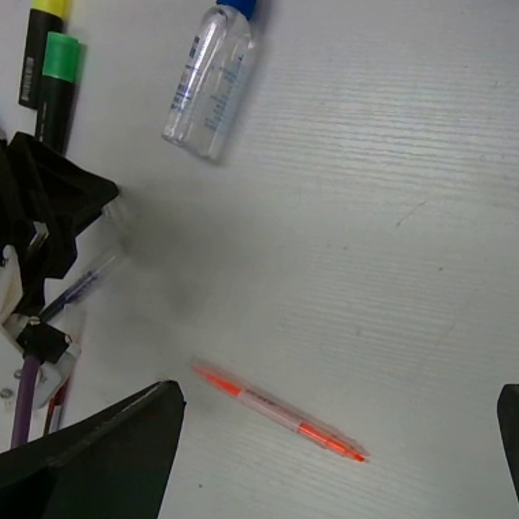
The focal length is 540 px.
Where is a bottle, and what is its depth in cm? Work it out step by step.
Location: (219, 66)
Endpoints: (188, 61), (244, 81)
Apparent size = sqrt((244 - 188)^2 + (81 - 61)^2) = 59 px
Physical size: about 3.6 cm
Depth = focal length * physical size / apparent size = 540 * 3.6 / 59 = 32.9 cm
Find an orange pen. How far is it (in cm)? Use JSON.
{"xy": [258, 402], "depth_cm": 35.2}
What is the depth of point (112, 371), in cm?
41.1
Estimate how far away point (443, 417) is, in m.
0.306
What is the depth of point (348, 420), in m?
0.331
